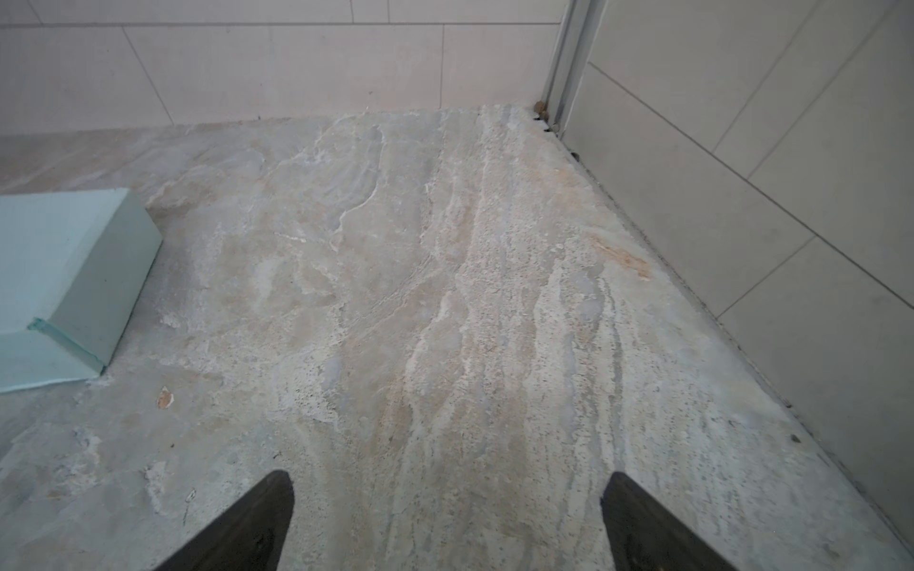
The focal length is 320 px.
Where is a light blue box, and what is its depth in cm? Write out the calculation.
Position in the image: (81, 242)
Edges: (80, 191), (80, 379)
Span in pixels = 379 - 191 = 188 px
Physical span ≈ 11.1 cm
Depth = focal length * physical span / span in pixels = 320 * 11.1 / 188 = 18.9 cm
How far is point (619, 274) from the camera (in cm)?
24.8
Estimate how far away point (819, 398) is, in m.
0.21
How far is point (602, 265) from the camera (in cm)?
25.3
